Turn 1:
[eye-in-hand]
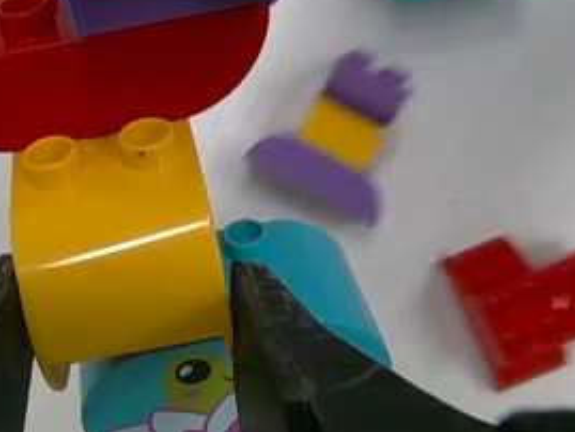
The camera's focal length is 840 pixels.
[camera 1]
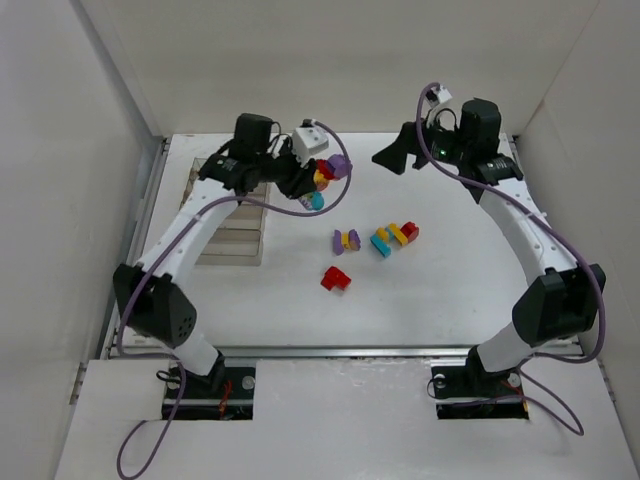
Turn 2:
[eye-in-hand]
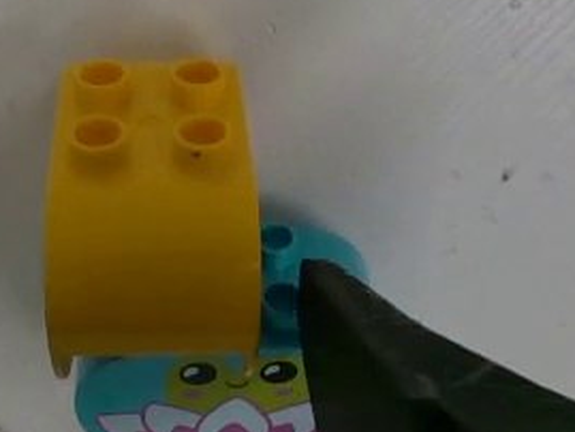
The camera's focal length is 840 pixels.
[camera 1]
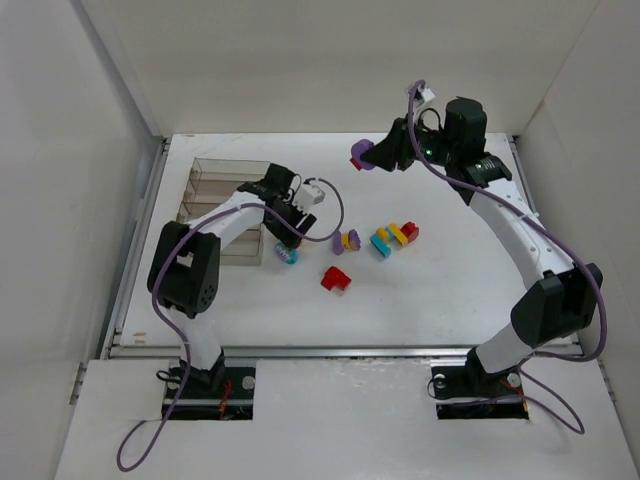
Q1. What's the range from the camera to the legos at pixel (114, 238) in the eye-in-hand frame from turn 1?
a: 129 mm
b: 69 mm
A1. a: 129 mm

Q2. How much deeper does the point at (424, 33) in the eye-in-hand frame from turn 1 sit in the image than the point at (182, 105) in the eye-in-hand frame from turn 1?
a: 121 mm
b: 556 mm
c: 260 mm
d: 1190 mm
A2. c: 260 mm

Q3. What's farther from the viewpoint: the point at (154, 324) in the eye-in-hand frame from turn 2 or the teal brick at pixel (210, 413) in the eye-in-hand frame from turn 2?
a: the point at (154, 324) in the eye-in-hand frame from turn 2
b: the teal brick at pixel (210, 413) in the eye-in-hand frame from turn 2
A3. b: the teal brick at pixel (210, 413) in the eye-in-hand frame from turn 2

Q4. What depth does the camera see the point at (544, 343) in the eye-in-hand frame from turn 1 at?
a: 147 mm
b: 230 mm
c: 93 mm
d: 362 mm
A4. d: 362 mm

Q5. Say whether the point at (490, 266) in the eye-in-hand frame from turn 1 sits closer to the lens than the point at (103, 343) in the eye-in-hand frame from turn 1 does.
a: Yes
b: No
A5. b: No

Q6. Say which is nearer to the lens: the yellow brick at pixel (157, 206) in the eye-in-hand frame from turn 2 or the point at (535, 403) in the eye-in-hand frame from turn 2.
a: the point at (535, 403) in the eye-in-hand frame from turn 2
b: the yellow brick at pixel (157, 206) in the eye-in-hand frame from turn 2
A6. a: the point at (535, 403) in the eye-in-hand frame from turn 2

